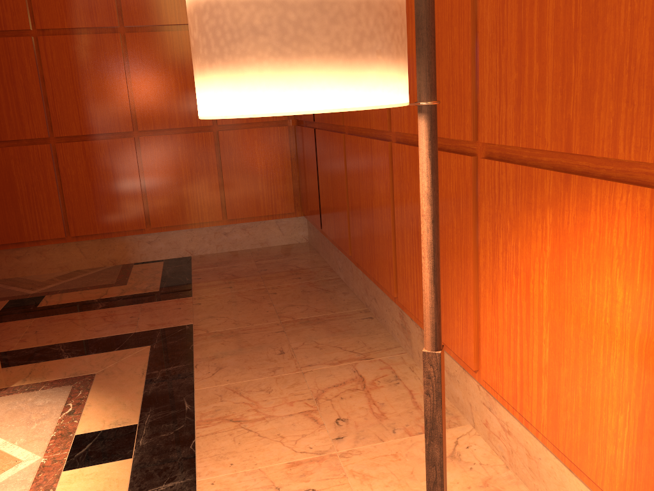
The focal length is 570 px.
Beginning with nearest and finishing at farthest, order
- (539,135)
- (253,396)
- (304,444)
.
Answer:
1. (539,135)
2. (304,444)
3. (253,396)

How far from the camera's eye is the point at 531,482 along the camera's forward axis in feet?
5.86

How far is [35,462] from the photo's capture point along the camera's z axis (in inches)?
83.2

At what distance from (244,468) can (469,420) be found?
87 cm

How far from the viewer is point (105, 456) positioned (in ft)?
6.98

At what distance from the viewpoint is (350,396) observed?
243 cm

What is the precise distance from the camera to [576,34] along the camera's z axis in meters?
1.28

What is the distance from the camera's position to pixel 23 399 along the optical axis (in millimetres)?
2590

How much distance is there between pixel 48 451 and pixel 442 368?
1866 millimetres

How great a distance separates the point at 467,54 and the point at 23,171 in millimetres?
3845

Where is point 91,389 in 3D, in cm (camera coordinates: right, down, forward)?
(-110, 78, 264)

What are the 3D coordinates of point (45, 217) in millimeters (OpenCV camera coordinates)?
(-2239, -46, 4505)

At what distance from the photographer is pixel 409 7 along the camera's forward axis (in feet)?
7.16

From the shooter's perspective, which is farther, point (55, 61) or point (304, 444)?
point (55, 61)

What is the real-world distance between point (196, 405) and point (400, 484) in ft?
3.28

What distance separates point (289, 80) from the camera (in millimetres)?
662

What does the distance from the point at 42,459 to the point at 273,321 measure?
1.45 metres

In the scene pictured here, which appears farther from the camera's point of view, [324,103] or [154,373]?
[154,373]

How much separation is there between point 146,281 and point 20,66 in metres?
1.87

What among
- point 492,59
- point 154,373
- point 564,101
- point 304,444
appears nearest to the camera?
point 564,101

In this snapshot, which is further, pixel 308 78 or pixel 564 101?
pixel 564 101

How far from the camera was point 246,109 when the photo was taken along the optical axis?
26.9 inches

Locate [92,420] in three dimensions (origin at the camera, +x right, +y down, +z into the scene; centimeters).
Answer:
(-98, 83, 237)
